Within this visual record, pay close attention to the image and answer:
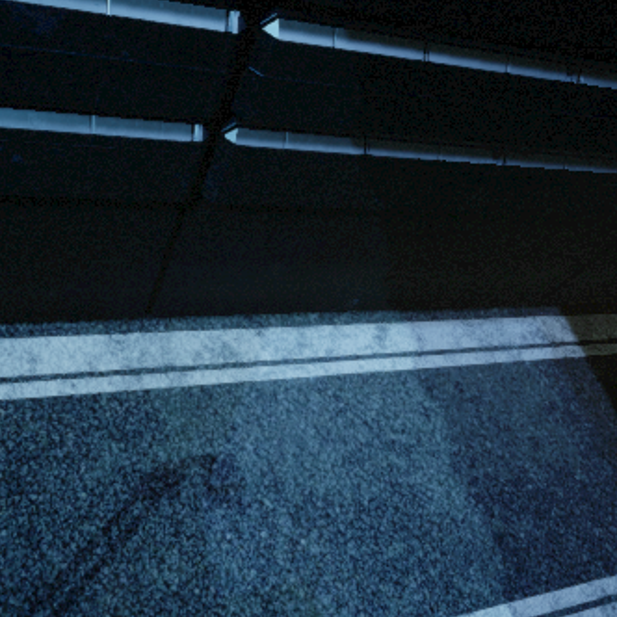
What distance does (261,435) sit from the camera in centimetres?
667

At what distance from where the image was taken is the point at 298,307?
758 cm

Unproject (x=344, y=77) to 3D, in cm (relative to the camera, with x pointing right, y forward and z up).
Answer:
(23, 426, 165)

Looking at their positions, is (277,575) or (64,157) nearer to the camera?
(64,157)

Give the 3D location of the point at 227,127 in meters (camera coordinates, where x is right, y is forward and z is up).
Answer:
(-0.64, 4.53, 1.40)

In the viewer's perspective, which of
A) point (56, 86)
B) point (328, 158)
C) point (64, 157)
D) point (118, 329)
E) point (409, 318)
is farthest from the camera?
point (409, 318)

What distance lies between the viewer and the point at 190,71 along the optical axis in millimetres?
3819

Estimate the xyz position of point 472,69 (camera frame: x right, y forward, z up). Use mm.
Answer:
(1190, 4582, 1779)

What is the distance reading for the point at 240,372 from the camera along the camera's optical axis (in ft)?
22.9

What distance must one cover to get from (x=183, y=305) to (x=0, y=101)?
338 cm

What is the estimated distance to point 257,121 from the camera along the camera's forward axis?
14.4ft

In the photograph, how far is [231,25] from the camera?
144 inches

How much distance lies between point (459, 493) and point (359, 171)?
4169 millimetres

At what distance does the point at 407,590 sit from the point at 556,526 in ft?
7.51

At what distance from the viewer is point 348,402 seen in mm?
7377

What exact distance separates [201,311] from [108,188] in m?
2.69

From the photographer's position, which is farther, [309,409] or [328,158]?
[309,409]

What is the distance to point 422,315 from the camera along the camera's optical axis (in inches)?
341

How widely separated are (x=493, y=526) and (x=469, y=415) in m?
1.38

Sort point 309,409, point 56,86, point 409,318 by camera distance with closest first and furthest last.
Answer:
point 56,86
point 309,409
point 409,318

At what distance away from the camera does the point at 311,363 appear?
294 inches

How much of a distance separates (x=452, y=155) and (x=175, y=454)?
400 centimetres
